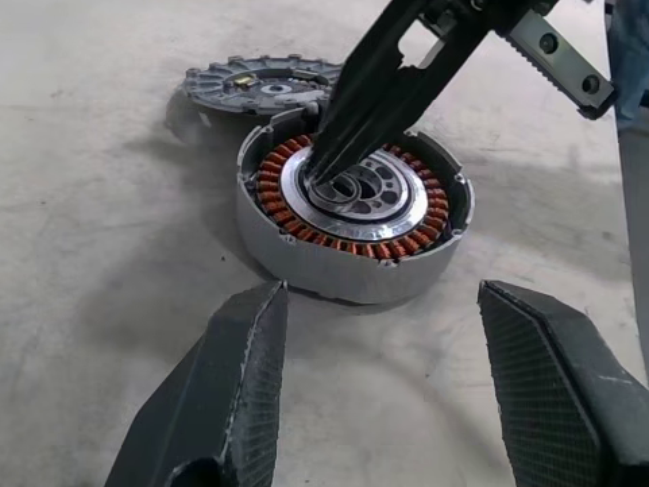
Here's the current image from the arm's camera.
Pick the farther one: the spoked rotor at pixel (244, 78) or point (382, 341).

spoked rotor at pixel (244, 78)

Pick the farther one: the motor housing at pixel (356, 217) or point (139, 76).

point (139, 76)

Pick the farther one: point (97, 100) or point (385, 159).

point (97, 100)

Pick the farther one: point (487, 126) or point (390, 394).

point (487, 126)

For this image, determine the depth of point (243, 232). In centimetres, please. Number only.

20.4

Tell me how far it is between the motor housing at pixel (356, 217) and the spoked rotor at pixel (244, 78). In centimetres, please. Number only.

12.2

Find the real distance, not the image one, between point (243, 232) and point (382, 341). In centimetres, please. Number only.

6.7

